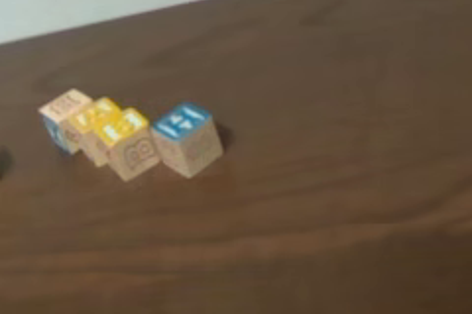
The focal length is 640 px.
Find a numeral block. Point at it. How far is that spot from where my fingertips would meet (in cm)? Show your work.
Where the fingertips would meet: pixel (260, 305), depth ≈ 9.5 cm
Numeral block: pixel (185, 134), depth ≈ 38.0 cm
Ahead = object depth − fingertip depth = 38.0 − 9.5 = 28.5 cm
Right of the fingertips ≈ -4.5 cm
Down from the fingertips ≈ 0.2 cm
Total distance = √(ahead² + right² + down²) = √(28.5² + (-4.5)² + 0.2²) = 28.9 cm
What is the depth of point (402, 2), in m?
0.523
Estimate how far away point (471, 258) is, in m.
0.295
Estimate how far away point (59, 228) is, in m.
0.379
